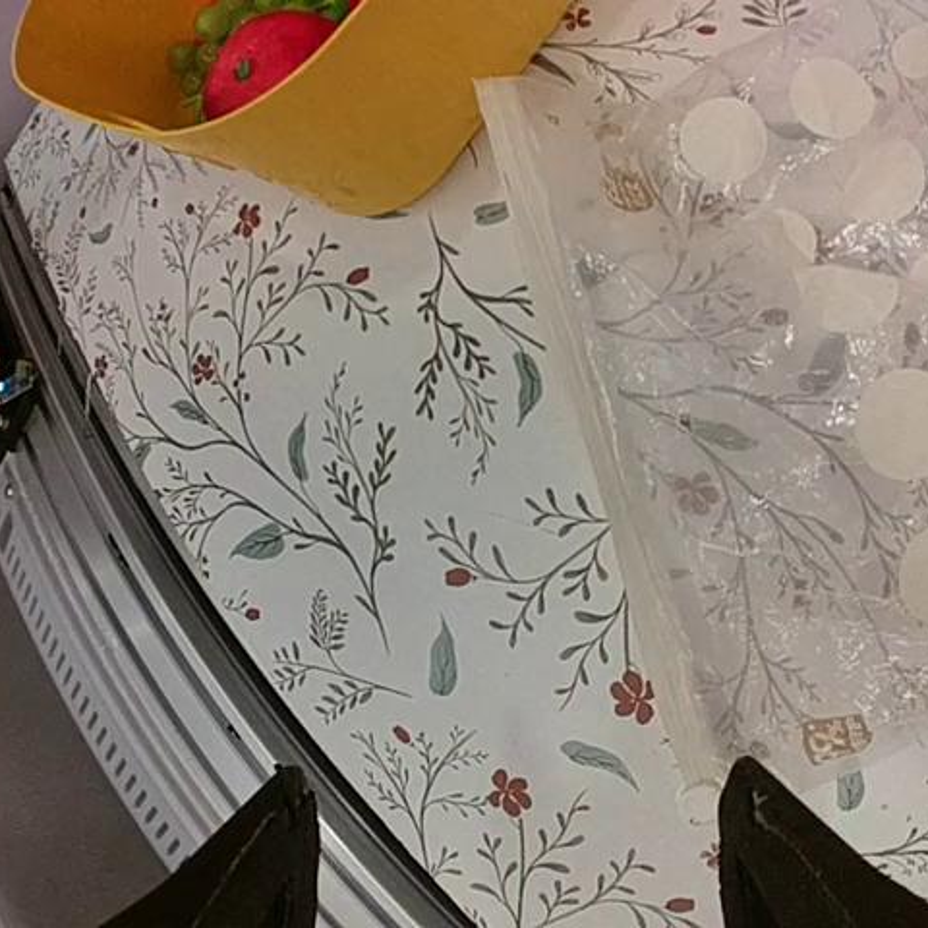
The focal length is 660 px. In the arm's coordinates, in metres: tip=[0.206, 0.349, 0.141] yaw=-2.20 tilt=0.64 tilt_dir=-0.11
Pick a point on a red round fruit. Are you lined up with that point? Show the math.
Red round fruit: pixel (269, 47)
Going straight down, the gripper lands at: (648, 648)
Gap right in the image ≈ -0.116 m
Gap up in the image ≈ 0.226 m
Image right, in the arm's axes = (cos(yaw), sin(yaw)) = (cos(-2.20), sin(-2.20)) = (-0.589, -0.808)
Image up, in the arm's axes = (-sin(yaw), cos(yaw)) = (0.808, -0.589)
Move = gap right × image right + gap up × image up = -0.116 × (-0.589, -0.808) + 0.226 × (0.808, -0.589) = (0.251, -0.039) m
New position = tip + move = (0.206, 0.349) + (0.251, -0.039) = (0.457, 0.310) m
Distance to move = √(0.251² + (-0.039)²) = 0.254 m
Lined up (within 0.02 m)? 0.254 ≥ 0.02, so no
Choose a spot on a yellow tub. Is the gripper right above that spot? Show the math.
Yellow tub: pixel (370, 124)
Going straight down, the gripper lands at: (648, 648)
Gap right in the image ≈ -0.069 m
Gap up in the image ≈ 0.173 m
Image right, in the arm's axes = (cos(yaw), sin(yaw)) = (cos(-2.20), sin(-2.20)) = (-0.589, -0.808)
Image up, in the arm's axes = (-sin(yaw), cos(yaw)) = (0.808, -0.589)
Move = gap right × image right + gap up × image up = -0.069 × (-0.589, -0.808) + 0.173 × (0.808, -0.589) = (0.180, -0.046) m
New position = tip + move = (0.206, 0.349) + (0.180, -0.046) = (0.386, 0.303) m
Distance to move = √(0.180² + (-0.046)²) = 0.186 m
Lined up (within 0.02 m)? 0.186 ≥ 0.02, so no
